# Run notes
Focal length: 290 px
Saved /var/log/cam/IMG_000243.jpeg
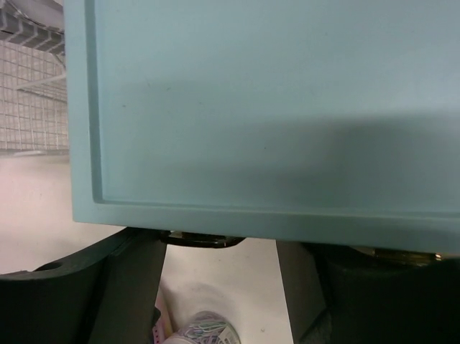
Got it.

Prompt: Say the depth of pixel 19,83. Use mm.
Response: 367 mm

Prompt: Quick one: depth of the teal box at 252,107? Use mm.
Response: 83 mm

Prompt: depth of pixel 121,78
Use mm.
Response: 104 mm

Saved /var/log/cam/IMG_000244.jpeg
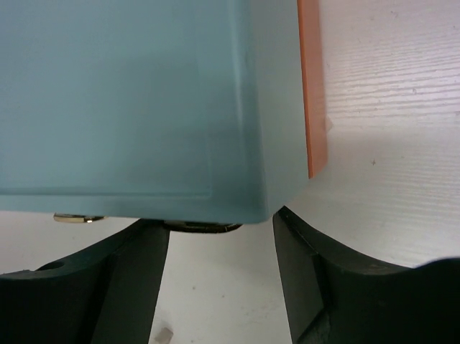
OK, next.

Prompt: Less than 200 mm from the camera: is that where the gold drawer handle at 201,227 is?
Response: yes

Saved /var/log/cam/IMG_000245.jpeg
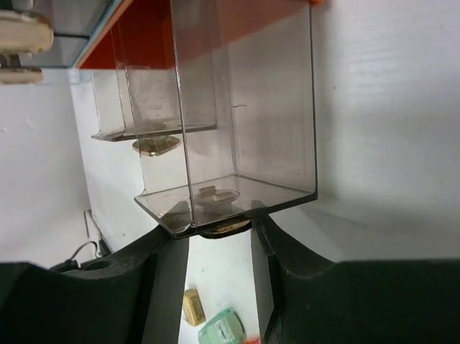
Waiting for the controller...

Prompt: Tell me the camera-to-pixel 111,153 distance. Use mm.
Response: 476 mm

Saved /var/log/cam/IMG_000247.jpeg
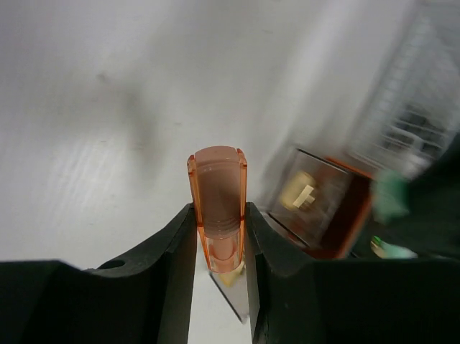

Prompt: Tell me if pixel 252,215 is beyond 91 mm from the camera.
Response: yes

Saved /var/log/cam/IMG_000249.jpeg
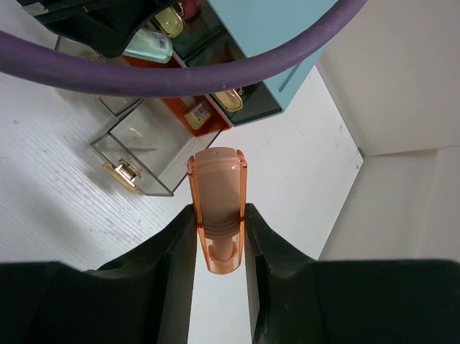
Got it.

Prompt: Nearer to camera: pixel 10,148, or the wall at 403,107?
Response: pixel 10,148

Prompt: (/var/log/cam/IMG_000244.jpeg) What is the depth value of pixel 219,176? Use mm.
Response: 83 mm

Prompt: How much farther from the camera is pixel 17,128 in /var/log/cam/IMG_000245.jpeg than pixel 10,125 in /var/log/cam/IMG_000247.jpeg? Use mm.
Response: 621 mm

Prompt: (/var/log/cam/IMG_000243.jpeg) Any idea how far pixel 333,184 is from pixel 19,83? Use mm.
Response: 440 mm

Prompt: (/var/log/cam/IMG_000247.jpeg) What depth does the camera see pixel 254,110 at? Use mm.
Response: 248 mm

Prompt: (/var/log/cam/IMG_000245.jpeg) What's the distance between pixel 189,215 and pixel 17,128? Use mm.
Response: 884 mm

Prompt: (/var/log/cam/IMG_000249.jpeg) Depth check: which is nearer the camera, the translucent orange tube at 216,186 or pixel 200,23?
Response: the translucent orange tube at 216,186

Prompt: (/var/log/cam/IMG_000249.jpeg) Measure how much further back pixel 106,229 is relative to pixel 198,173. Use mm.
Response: 162 mm

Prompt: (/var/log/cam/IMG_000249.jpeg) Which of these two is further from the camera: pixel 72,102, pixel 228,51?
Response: pixel 72,102

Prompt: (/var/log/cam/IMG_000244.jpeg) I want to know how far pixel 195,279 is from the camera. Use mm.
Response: 283 mm

